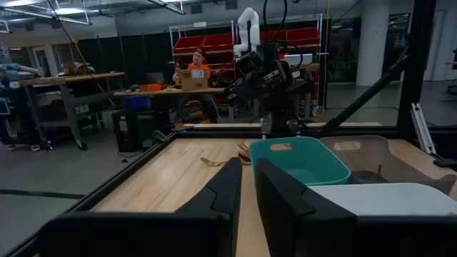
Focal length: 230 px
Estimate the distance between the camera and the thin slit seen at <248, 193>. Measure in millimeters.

Depth: 460 mm.

